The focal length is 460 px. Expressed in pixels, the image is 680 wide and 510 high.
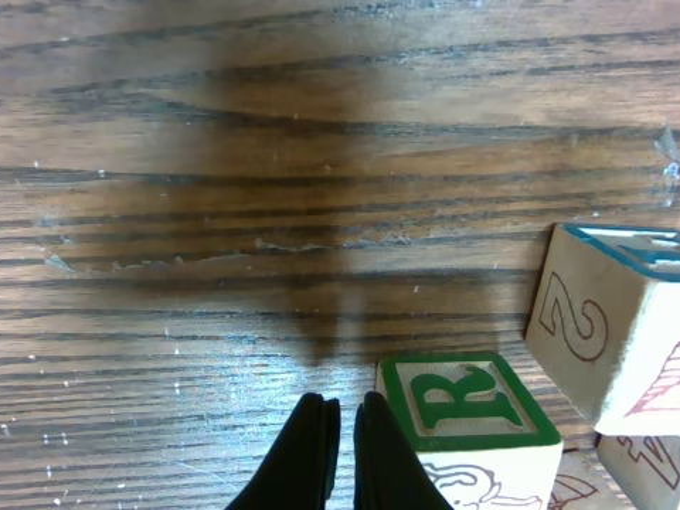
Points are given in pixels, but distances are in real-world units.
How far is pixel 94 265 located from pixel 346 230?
52mm

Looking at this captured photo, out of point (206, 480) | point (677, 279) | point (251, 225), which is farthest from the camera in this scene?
point (206, 480)

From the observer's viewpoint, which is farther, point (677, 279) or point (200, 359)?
point (200, 359)

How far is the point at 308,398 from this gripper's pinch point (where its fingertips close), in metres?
0.010

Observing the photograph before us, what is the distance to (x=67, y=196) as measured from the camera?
88 millimetres

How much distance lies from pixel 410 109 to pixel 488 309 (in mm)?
48

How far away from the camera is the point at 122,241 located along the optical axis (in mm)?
92

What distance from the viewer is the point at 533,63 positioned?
87 millimetres

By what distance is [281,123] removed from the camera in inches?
3.41

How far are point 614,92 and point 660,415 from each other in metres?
0.061

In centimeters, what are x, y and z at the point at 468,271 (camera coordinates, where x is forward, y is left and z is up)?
(10.1, -2.8, -0.4)

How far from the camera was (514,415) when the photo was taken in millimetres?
92

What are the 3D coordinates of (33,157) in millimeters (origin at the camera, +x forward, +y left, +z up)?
(85, 58, 18)

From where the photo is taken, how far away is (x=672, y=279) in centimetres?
7.3

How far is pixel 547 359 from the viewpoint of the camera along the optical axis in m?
0.098

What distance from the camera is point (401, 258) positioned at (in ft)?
0.324

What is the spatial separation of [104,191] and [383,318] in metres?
0.063

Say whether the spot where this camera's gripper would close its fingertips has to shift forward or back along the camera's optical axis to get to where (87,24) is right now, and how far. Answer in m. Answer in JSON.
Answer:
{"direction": "back", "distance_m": 0.017}

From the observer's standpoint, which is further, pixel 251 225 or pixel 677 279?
pixel 251 225

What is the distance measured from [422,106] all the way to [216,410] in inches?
3.22

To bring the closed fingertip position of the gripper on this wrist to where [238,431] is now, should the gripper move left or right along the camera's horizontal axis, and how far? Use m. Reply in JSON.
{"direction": "left", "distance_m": 0.022}

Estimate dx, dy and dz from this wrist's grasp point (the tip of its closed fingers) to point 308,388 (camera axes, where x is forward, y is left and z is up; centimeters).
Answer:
(1.4, 0.5, 0.2)

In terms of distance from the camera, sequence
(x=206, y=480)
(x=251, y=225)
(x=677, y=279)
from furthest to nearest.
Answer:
1. (x=206, y=480)
2. (x=251, y=225)
3. (x=677, y=279)

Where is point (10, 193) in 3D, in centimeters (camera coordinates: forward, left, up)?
(8.6, 6.3, 1.2)

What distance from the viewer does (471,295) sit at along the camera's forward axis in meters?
0.103

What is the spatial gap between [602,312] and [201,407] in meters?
0.087
